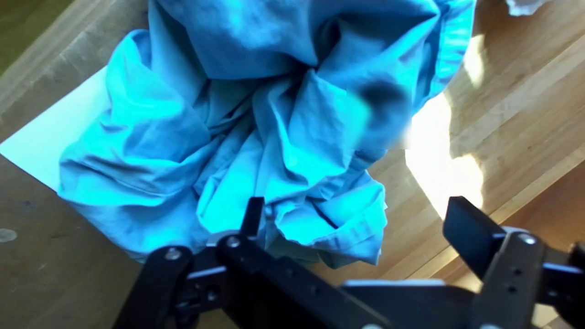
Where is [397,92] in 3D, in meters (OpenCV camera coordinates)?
(0.052, -0.037, 0.167)

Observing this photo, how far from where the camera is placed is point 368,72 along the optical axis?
164 millimetres

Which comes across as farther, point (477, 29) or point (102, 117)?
point (477, 29)

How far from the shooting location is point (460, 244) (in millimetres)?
145

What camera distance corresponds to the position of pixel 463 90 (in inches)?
13.07

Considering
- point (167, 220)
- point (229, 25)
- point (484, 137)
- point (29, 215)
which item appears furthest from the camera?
point (484, 137)

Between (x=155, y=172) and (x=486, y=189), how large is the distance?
39.4 cm

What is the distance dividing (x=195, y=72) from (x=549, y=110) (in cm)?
39.7

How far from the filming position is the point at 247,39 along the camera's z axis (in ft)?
0.503

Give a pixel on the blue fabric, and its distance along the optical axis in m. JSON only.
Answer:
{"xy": [274, 136], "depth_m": 0.207}

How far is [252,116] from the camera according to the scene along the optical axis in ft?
0.775

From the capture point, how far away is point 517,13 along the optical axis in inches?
10.43

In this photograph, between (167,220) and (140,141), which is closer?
(140,141)

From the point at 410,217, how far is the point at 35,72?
381 mm

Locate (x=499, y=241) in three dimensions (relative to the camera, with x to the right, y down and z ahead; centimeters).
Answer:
(7.4, 2.7, 12.1)

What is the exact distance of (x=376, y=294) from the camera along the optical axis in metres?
0.091

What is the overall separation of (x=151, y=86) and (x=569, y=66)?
41.9cm

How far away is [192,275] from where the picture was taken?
0.348 feet
